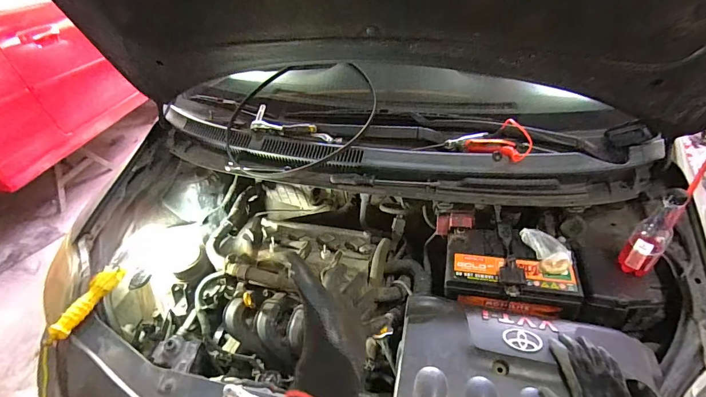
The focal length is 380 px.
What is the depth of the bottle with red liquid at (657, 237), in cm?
70.8
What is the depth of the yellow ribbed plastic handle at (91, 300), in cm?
80.4
